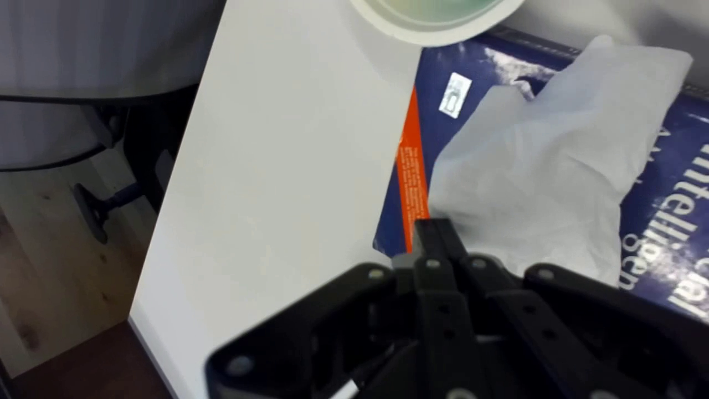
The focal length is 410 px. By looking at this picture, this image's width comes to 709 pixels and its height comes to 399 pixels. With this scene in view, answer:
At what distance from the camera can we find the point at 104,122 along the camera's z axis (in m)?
1.033

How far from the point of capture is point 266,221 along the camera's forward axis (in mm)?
532

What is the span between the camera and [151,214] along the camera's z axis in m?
1.745

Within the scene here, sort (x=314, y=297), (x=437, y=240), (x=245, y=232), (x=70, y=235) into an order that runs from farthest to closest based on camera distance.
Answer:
(x=70, y=235) → (x=245, y=232) → (x=437, y=240) → (x=314, y=297)

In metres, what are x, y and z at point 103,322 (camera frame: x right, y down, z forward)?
(-0.920, 0.439, 1.476)

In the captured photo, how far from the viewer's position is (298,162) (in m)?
0.447

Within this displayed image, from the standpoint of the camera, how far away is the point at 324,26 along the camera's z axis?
0.358 m

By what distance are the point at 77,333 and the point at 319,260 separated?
138.9 cm

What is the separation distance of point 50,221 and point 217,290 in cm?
130.0

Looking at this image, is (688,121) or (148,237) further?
(148,237)

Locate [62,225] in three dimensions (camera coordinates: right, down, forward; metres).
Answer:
(-1.163, 0.095, 1.604)

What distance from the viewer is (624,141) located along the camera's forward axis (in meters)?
0.164

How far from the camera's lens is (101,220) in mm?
1584

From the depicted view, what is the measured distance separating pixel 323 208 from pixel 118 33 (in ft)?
1.699

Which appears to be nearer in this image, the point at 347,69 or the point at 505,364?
the point at 505,364

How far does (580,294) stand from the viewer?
11.0 cm

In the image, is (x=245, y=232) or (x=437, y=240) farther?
(x=245, y=232)

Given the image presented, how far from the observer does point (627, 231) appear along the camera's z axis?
209 mm

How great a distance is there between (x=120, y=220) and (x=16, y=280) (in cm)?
38.8

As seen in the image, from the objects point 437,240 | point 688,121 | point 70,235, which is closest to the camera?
point 437,240

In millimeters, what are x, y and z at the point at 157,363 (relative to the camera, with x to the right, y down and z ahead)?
(-579, 471, 1179)

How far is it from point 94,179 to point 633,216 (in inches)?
78.28

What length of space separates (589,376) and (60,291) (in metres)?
1.819
